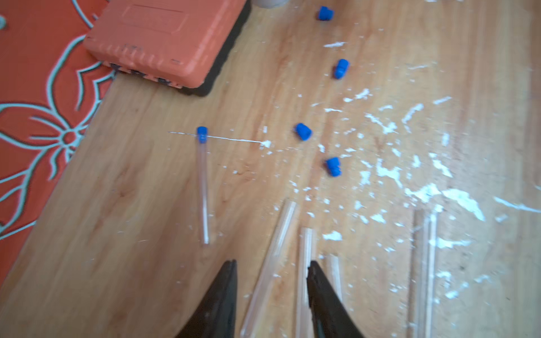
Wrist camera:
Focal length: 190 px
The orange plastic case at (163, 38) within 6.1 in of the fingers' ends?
No
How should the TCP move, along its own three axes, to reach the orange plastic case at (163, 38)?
Left by 6.7 in, up by 4.6 in and forward by 11.1 in
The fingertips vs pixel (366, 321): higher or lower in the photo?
Higher
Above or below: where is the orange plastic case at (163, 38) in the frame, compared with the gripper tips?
Above
